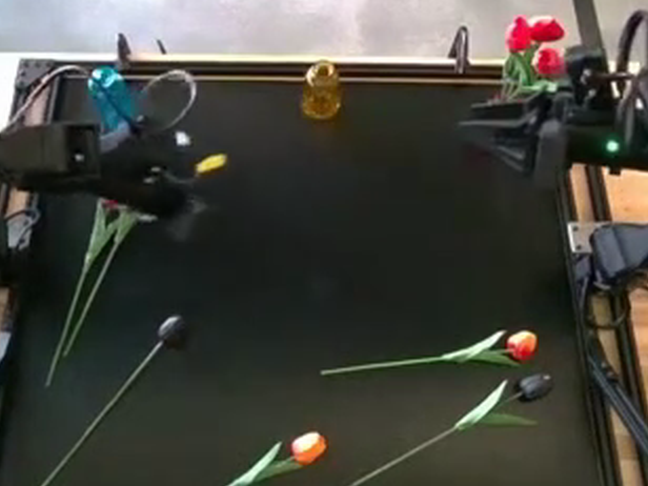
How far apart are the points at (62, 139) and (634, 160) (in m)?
0.581
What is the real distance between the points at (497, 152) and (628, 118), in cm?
11.3
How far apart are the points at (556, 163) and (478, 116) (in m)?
0.144
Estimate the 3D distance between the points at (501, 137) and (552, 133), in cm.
7.4
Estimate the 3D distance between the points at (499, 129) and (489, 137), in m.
0.014
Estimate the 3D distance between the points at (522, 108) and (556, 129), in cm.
12.2
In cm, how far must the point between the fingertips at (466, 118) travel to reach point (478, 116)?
2.7
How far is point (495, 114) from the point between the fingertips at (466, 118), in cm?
3.6
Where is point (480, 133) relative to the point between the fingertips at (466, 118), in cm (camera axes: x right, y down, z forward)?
0.4, 1.7, -3.6
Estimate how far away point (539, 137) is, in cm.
55.2
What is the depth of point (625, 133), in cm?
58.7
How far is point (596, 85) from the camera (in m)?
0.566
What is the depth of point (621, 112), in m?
0.589
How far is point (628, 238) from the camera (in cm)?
89.2
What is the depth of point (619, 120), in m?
0.586
